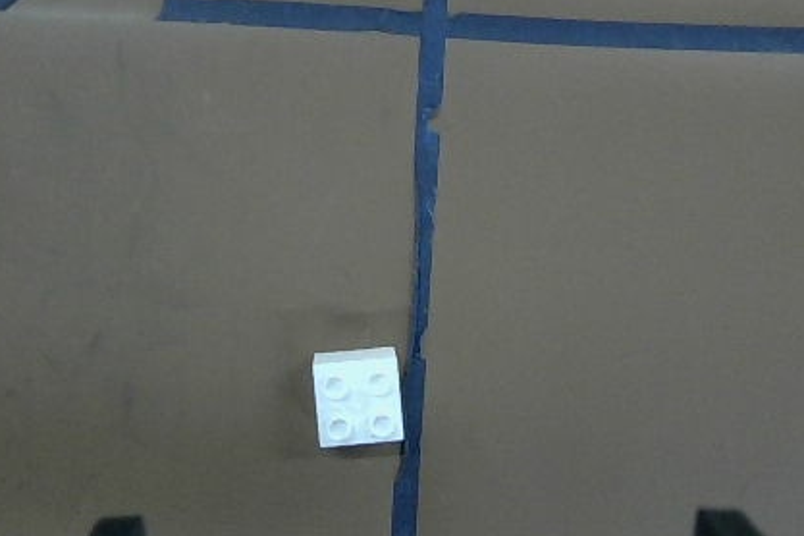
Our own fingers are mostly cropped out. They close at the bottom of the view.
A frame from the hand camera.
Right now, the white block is 17.8 cm from the gripper tips.
